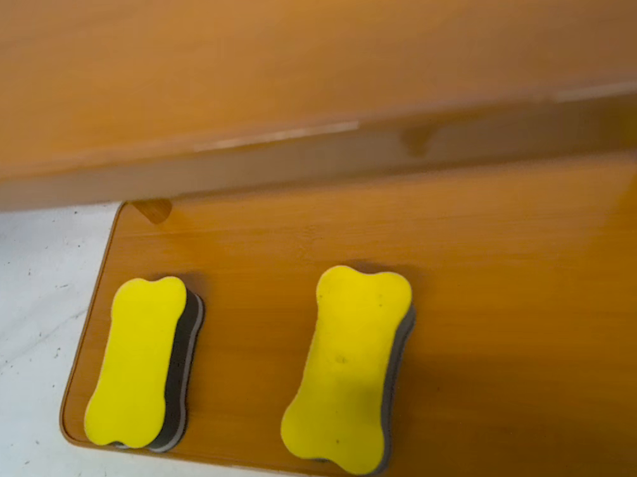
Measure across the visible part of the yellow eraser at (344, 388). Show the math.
Real size ≈ 6.7 cm
Edge pixels: (331, 461), (365, 274)
Size in the image = √((365 - 331)² + (461 - 274)²) = 190 px
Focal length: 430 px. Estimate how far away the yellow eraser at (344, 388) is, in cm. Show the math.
Distance = focal length × real size / size in the image = 430 × 6.7 / 190 = 15.2 cm
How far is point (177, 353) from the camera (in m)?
0.190
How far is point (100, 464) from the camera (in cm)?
20.9
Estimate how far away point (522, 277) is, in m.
0.171
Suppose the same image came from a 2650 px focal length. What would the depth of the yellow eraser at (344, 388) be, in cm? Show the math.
Distance = focal length × real size / size in the image = 2650 × 6.7 / 190 = 93.4 cm
